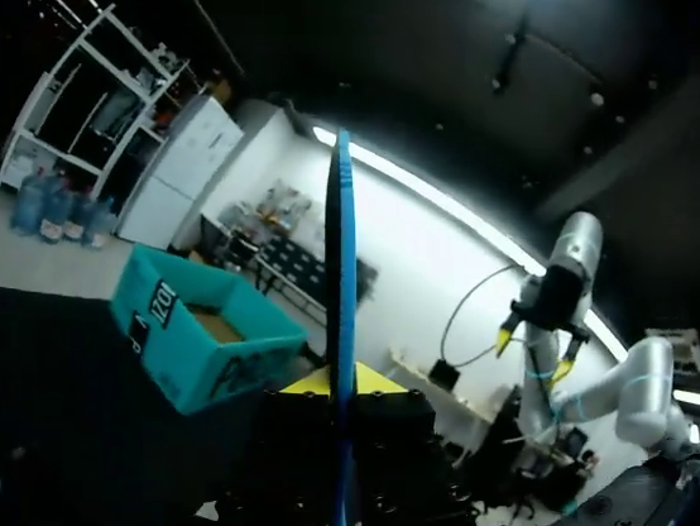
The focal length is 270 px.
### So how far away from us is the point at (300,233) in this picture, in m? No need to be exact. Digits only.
3.07

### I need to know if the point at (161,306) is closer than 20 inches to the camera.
yep

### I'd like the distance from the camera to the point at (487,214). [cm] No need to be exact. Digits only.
266

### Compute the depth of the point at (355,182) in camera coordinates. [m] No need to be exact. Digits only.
3.50

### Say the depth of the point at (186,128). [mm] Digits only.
2244

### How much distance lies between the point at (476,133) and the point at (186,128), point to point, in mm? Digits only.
3269

